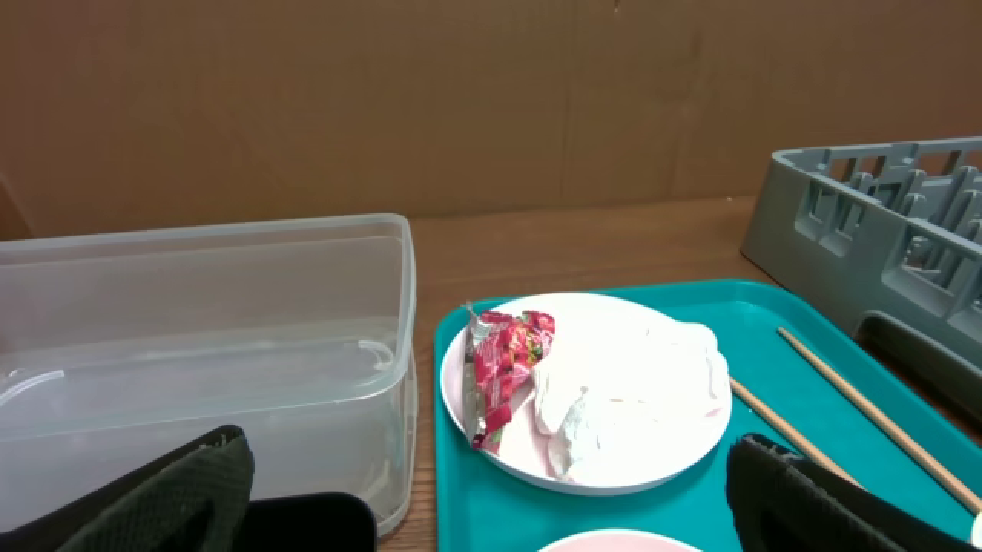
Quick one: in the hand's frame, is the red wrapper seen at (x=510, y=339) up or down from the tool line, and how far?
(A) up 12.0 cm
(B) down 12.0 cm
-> (B)
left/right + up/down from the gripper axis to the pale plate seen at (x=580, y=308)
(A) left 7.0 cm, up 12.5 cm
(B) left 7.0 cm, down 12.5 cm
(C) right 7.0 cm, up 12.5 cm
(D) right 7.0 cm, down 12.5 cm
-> (D)
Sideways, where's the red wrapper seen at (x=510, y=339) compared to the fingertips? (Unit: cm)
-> Right 1.2 cm.
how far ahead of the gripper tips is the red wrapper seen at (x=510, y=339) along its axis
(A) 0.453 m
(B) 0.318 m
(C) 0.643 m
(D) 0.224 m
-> (D)
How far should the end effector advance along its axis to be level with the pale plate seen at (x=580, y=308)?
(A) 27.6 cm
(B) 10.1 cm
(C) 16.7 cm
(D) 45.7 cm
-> (A)
